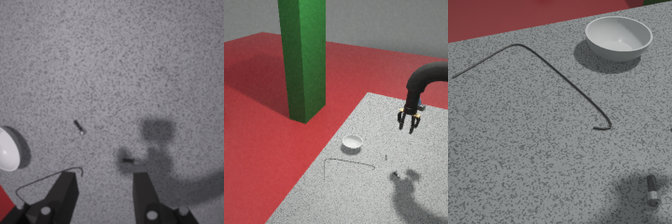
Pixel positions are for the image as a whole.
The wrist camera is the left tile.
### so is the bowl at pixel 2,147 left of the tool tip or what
Yes.

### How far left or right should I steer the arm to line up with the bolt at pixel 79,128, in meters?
0.061 m to the left.

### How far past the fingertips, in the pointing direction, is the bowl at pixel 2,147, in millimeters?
177 mm.

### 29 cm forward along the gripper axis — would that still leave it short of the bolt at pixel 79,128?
No.

